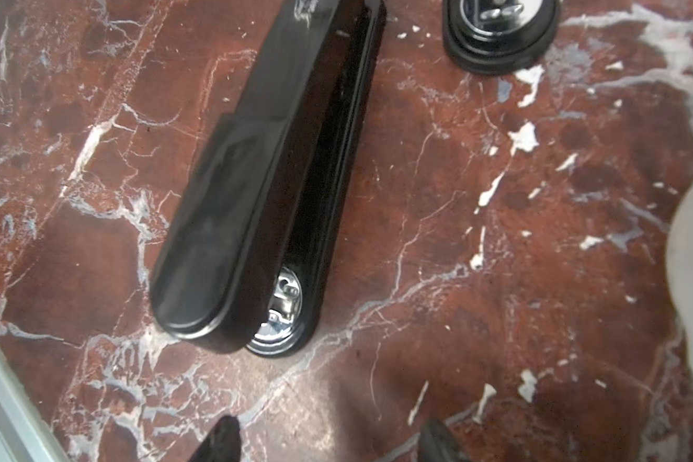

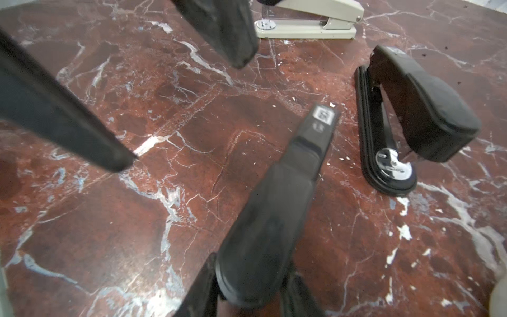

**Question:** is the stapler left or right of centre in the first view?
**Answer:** left

